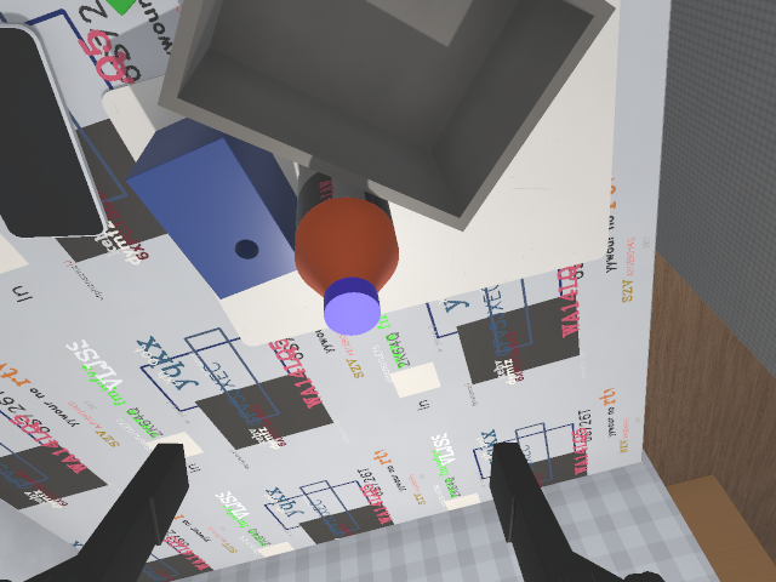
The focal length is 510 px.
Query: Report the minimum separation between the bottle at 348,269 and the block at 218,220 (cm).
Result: 0.9 cm
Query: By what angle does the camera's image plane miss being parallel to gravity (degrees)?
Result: 51 degrees
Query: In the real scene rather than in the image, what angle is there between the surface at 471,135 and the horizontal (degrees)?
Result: 90 degrees
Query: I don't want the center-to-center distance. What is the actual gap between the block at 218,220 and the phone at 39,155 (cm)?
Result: 5.5 cm
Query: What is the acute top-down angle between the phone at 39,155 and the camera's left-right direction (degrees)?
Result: 89 degrees
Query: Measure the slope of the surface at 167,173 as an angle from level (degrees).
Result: 0 degrees
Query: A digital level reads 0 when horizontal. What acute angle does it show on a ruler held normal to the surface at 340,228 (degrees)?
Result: 28 degrees
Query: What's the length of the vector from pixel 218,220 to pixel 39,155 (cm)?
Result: 15.1 cm
